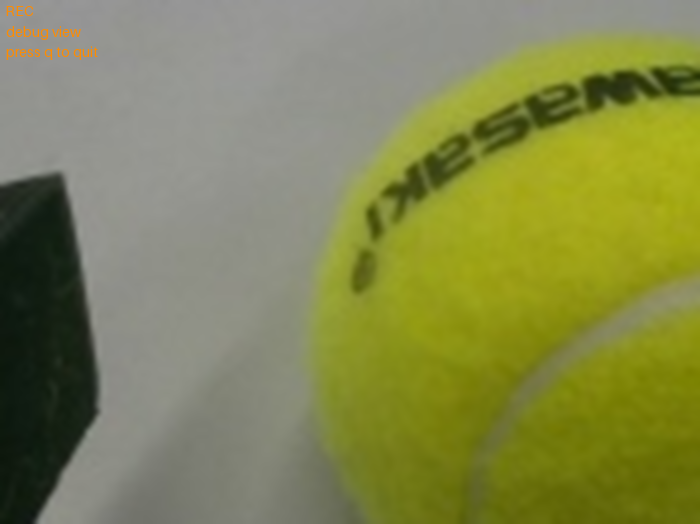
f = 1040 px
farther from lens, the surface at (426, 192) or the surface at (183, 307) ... The surface at (183, 307)
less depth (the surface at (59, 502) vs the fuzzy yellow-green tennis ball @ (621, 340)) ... The fuzzy yellow-green tennis ball @ (621, 340)
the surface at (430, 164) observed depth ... 99 millimetres
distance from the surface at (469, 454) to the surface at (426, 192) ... 25 millimetres
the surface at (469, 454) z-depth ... 91 millimetres
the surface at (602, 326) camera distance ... 85 millimetres
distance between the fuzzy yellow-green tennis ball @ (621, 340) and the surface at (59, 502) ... 81 millimetres
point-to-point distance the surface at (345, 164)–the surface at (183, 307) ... 33 millimetres
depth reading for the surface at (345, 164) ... 160 millimetres
